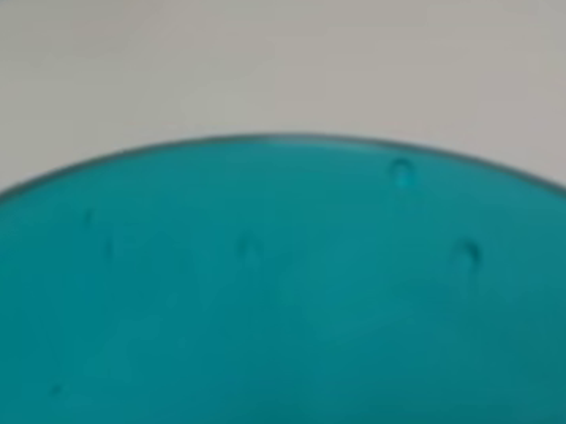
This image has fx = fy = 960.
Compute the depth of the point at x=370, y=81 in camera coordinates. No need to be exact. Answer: It's about 0.38 m away.
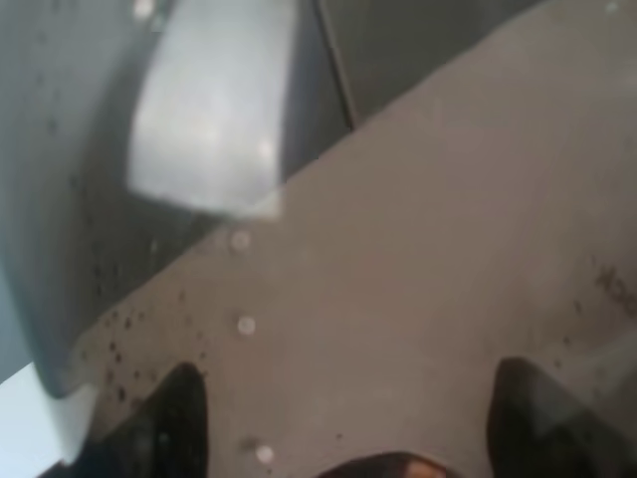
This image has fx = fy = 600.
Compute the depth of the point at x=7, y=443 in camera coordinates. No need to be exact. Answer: It's about 0.28 m away.
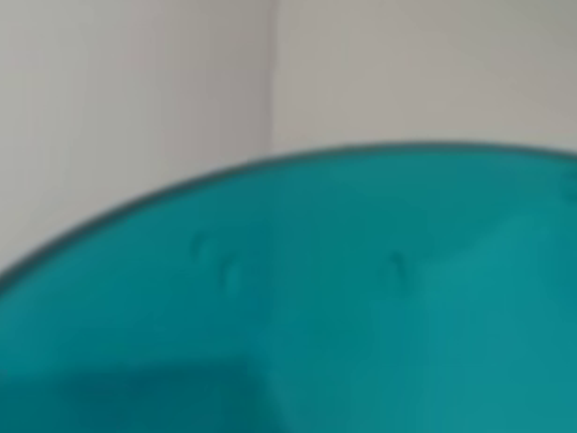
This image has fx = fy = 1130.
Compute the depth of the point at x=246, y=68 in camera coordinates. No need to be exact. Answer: It's about 0.66 m away.
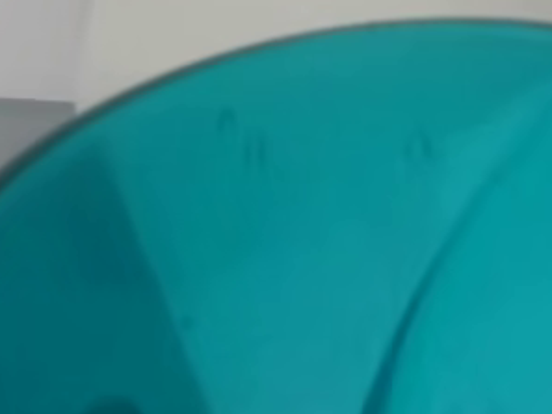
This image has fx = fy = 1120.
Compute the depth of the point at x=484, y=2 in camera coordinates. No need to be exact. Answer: It's about 0.33 m away.
